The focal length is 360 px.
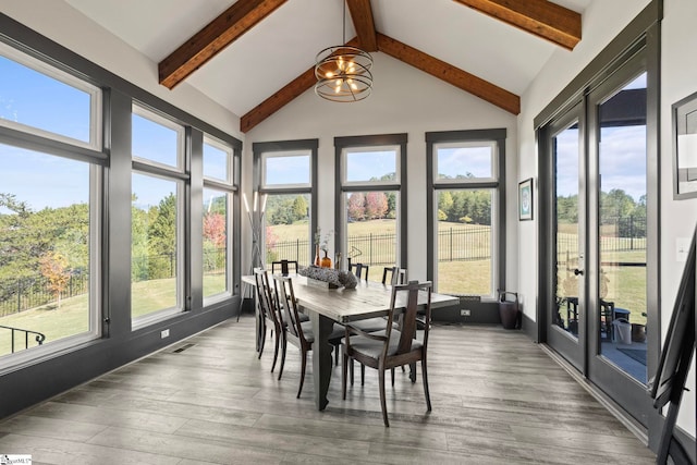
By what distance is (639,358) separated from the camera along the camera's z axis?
2.57m

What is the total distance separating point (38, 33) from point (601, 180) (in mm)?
4708

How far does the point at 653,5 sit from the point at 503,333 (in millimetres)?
3799

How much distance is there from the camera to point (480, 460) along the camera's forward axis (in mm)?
2129

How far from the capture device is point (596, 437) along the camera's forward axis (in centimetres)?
237

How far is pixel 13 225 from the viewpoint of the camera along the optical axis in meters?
2.84

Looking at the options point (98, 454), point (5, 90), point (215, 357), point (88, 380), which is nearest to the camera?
point (98, 454)

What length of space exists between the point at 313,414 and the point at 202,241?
319 centimetres

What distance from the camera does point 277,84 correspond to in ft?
18.7

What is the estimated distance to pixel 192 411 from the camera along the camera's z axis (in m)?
2.72

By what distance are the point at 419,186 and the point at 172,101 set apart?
11.7 feet

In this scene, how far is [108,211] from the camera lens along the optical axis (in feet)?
11.6

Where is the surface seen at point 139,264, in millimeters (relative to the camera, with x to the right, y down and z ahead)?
(-2346, 355, 4082)

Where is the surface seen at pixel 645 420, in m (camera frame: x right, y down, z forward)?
(1.97, 1.25, 2.41)

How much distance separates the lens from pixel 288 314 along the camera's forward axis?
10.1ft

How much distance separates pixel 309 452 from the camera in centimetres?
219

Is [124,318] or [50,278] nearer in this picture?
[50,278]

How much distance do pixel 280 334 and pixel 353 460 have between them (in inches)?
59.0

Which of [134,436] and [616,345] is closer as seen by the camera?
[134,436]

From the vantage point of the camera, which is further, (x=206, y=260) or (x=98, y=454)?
(x=206, y=260)

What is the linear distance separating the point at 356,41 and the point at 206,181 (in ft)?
10.3

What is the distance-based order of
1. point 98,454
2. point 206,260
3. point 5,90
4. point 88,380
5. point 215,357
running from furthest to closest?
1. point 206,260
2. point 215,357
3. point 88,380
4. point 5,90
5. point 98,454

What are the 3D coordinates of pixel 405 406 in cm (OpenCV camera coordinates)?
(44, 133, 277)
